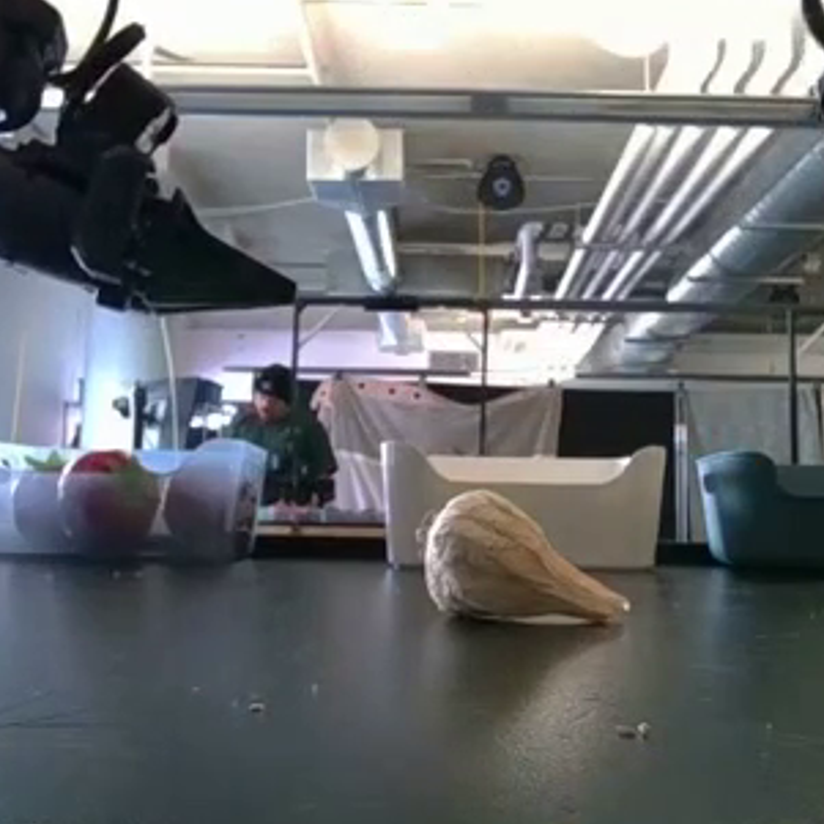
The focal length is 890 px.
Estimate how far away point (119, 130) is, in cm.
44.1
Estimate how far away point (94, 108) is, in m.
0.438
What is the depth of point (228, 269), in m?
0.462
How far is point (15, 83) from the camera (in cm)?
44.6
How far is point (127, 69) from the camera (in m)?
0.442
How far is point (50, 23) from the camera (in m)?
0.462
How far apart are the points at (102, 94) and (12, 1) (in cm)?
6.4
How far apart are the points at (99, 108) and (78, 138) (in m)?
0.018
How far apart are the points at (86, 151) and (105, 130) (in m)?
0.014
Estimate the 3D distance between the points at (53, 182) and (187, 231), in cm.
6.6
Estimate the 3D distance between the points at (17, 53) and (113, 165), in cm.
12.5
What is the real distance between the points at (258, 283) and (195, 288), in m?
0.033
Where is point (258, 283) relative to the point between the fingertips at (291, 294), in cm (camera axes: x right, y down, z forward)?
-1.4, -0.3, -1.8
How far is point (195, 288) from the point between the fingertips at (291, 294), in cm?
5.5
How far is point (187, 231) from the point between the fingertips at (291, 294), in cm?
6.6
